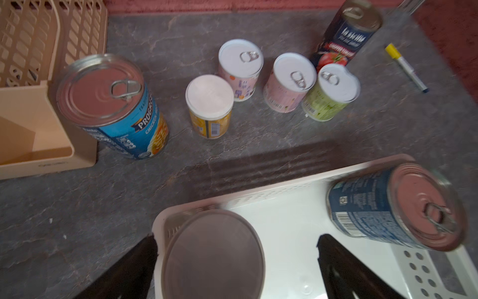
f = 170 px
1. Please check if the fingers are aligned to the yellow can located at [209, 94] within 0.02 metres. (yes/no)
No
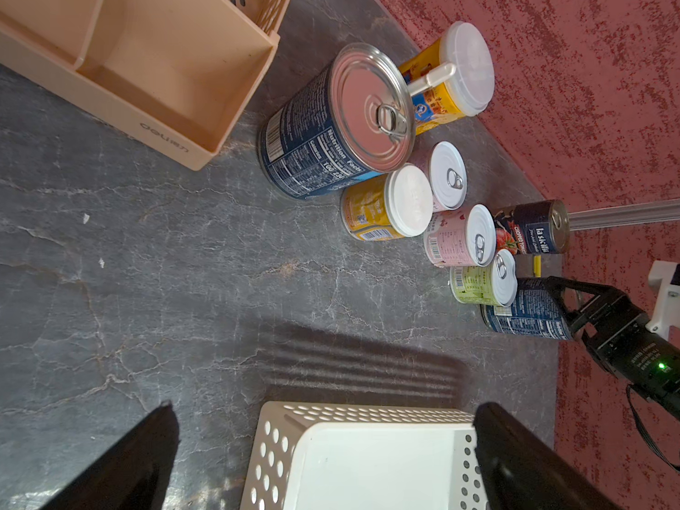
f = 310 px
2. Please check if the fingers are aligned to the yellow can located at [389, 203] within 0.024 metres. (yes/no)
No
